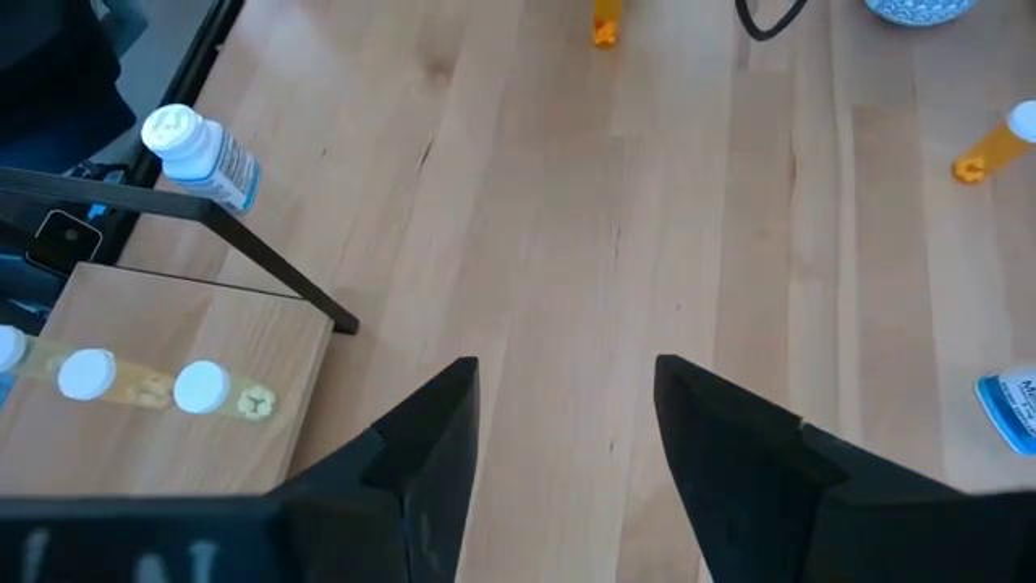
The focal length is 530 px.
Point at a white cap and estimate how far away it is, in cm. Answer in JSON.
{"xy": [203, 381], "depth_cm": 26.9}
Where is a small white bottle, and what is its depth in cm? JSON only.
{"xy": [214, 169], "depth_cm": 38.4}
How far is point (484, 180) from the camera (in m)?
0.420
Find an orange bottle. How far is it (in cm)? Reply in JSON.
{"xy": [1009, 140], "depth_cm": 34.1}
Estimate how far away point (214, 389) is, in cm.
26.8
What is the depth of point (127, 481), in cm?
31.4
